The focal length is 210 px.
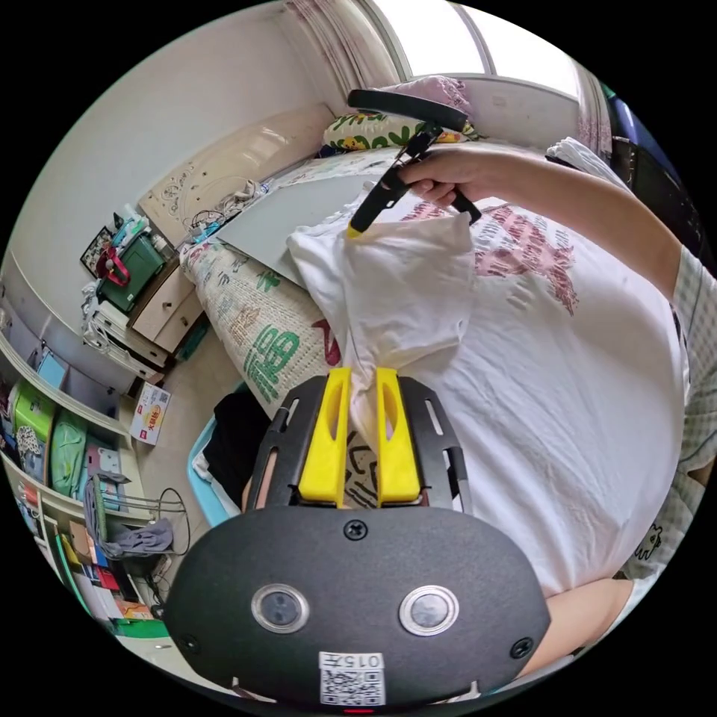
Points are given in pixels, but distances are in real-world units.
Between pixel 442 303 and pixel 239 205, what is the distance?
235.2cm

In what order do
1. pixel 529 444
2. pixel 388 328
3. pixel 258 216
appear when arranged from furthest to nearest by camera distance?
pixel 258 216 → pixel 388 328 → pixel 529 444

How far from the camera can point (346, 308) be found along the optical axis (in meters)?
0.375

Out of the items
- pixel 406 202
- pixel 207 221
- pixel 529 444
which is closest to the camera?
pixel 529 444

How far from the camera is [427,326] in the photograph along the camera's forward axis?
31.5cm

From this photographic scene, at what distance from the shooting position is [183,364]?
186.2 cm

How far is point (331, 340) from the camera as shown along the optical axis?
0.386 metres

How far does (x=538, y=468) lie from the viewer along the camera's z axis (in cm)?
18.8

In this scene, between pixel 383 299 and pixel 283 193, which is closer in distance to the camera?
pixel 383 299

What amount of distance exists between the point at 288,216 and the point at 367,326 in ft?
2.777

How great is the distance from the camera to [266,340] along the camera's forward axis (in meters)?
0.452

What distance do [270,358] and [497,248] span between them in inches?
21.32

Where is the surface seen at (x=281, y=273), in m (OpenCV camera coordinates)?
(-0.227, -0.257, 0.532)

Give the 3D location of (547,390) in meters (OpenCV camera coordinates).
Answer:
(0.258, 0.036, 0.221)

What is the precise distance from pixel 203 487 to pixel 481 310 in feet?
3.895

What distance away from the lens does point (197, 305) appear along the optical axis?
1.722 metres

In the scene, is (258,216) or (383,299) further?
(258,216)

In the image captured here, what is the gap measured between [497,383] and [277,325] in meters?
0.455

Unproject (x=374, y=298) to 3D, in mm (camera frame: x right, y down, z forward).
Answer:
(23, -119, 362)

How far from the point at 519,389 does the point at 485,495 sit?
0.147 metres

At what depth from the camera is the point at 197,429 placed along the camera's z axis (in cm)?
139.3

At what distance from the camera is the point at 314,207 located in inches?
29.55

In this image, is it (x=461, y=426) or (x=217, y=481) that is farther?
(x=217, y=481)
